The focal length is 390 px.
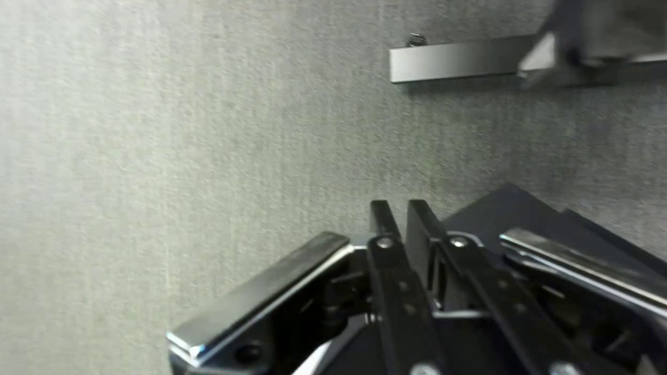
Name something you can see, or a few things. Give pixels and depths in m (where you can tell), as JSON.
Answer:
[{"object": "dark flat panel", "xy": [507, 208]}, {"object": "metal bar", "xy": [456, 61], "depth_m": 0.794}]

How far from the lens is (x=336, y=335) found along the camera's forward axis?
0.120 m

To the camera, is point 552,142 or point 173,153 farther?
point 173,153

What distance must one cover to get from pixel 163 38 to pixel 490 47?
858 mm

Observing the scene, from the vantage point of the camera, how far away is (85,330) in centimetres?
129.5

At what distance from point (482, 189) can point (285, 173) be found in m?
0.485

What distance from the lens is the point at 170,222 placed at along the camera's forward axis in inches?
45.40

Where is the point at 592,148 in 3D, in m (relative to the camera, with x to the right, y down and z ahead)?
(0.524, -0.080, 0.792)

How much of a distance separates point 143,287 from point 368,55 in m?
0.955

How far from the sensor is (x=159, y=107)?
112.0 centimetres

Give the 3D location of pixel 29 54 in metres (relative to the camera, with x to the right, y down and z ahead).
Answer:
(-0.970, -0.424, 1.246)

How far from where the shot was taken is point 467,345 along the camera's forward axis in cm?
8.6

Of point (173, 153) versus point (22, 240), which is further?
point (22, 240)

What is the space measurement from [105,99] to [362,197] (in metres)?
0.836

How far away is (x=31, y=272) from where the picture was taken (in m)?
1.337

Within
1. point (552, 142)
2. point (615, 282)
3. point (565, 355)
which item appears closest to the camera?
point (565, 355)

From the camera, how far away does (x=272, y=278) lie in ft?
0.353

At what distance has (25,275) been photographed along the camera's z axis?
53.01 inches
